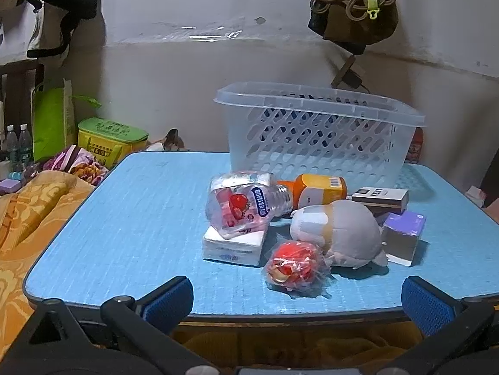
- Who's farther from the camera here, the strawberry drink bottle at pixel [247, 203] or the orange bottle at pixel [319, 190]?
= orange bottle
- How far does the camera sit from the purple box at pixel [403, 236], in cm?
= 29.8
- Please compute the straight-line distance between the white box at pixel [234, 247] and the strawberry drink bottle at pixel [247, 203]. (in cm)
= 4.0
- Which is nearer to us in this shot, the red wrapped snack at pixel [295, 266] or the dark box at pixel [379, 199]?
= red wrapped snack
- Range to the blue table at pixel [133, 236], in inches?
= 12.0
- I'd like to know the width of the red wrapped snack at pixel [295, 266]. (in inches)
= 2.1
